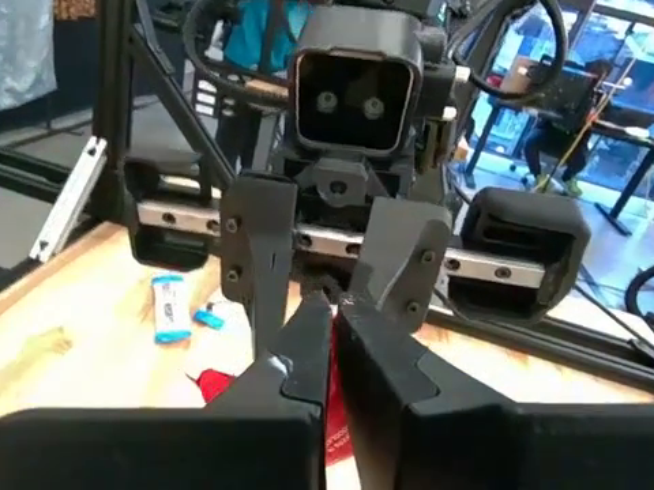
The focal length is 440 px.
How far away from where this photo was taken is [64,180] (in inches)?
22.29

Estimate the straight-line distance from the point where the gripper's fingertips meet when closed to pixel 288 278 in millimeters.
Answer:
42

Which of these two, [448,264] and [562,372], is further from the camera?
[562,372]

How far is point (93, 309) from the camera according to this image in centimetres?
40.5

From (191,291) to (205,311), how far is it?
38 mm

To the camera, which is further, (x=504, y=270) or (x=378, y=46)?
(x=504, y=270)

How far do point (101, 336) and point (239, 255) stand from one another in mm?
280

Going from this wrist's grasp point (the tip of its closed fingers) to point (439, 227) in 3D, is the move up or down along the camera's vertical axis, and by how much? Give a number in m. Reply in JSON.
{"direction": "up", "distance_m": 0.024}

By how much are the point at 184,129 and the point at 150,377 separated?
26.1cm

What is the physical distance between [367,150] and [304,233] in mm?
43

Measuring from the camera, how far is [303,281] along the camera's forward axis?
201 mm

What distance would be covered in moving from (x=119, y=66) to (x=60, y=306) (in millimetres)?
256

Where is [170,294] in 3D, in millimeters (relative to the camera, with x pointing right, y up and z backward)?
(-159, -50, -442)

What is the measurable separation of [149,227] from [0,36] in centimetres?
300.5

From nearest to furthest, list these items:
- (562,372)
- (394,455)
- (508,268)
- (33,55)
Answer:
(394,455), (508,268), (562,372), (33,55)

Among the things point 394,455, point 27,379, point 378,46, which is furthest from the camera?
point 27,379

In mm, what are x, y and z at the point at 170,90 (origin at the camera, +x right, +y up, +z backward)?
(-165, 164, -456)

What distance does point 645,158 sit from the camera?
3.89m

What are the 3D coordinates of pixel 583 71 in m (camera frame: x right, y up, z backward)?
(2.001, 1.359, -3.573)

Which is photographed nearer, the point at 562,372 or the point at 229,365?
the point at 229,365

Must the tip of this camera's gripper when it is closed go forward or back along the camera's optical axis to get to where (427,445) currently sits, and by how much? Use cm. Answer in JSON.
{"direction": "back", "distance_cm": 5.6}

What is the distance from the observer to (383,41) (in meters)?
0.16

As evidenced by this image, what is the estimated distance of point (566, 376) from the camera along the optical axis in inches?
20.32

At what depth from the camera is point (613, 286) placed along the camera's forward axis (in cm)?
290.2

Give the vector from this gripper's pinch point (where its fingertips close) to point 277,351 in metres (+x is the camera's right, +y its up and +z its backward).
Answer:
(-0.011, 0.000, 0.036)

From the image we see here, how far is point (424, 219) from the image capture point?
0.16 m

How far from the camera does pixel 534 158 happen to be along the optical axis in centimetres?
391.4
